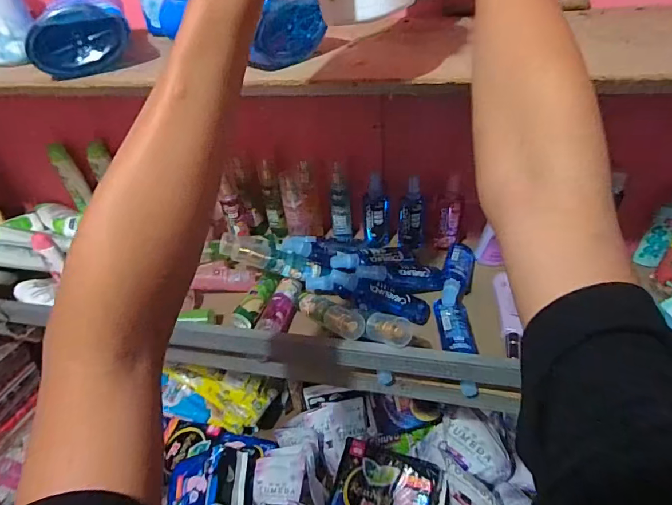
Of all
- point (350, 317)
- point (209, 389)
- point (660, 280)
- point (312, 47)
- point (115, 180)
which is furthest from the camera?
point (209, 389)

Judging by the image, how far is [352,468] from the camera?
769mm

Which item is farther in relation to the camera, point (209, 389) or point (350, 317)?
point (209, 389)

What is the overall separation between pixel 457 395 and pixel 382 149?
38.1cm

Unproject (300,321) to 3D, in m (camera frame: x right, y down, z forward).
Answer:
(-0.058, 0.110, 0.667)

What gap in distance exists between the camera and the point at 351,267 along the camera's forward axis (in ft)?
2.091

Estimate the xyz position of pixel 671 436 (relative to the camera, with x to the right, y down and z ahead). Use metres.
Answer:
(0.167, 0.091, 0.209)

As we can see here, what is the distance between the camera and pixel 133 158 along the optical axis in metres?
0.229

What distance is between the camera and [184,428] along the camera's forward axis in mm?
904

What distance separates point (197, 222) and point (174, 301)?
0.052m

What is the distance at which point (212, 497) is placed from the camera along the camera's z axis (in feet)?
2.286

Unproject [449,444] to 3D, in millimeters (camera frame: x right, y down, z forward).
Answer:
(209, 354, 775)

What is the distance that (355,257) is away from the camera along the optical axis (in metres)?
0.642

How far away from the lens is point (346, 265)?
2.093 feet

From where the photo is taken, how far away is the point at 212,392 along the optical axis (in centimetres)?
87.9

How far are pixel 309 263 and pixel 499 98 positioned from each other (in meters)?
0.409

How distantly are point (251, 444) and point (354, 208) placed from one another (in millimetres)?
537

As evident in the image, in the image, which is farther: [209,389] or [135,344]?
[209,389]

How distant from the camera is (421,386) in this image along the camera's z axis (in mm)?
542

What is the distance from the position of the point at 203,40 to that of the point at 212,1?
0.020 metres

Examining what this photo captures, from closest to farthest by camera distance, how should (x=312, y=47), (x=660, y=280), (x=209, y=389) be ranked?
(x=312, y=47) < (x=660, y=280) < (x=209, y=389)

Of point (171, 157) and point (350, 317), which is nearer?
point (171, 157)

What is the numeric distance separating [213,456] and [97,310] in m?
0.651
